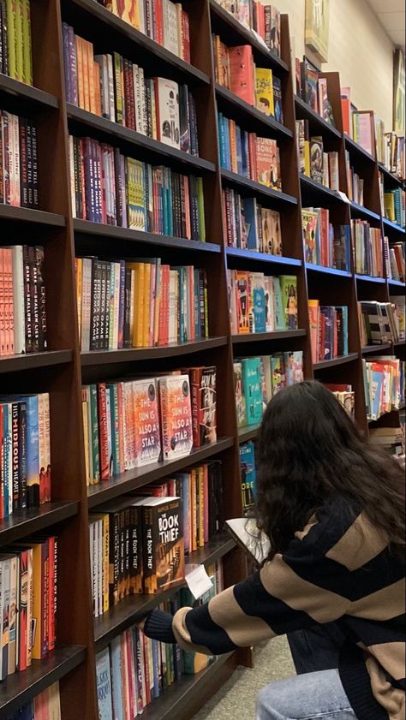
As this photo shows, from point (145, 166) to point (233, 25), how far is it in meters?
0.86

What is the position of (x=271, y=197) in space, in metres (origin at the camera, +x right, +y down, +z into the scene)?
(0.29, -0.68, 3.44)

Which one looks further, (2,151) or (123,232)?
(123,232)

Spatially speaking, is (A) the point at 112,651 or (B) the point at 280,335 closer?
(A) the point at 112,651

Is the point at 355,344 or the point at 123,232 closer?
the point at 123,232

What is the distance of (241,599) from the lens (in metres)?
1.65

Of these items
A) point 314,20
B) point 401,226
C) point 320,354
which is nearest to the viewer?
point 320,354

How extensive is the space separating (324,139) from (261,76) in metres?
1.22

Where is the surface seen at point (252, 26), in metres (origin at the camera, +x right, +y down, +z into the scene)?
(0.19, -1.30, 3.22)

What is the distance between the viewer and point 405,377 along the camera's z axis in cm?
553

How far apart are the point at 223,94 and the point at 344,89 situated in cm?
235

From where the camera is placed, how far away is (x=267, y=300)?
332 cm

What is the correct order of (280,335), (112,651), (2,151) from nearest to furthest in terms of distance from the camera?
(2,151) → (112,651) → (280,335)

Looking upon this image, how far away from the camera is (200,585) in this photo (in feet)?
7.22

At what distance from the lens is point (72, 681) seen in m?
1.88

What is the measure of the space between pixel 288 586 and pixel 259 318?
5.74 ft

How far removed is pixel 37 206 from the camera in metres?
1.87

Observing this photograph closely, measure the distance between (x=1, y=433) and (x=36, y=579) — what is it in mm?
342

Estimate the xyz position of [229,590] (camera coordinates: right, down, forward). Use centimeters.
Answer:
(6, 47, 170)

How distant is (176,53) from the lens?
2.58m

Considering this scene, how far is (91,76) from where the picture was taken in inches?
82.4

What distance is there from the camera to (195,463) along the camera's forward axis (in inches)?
106

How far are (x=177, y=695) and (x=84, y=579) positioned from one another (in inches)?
27.2
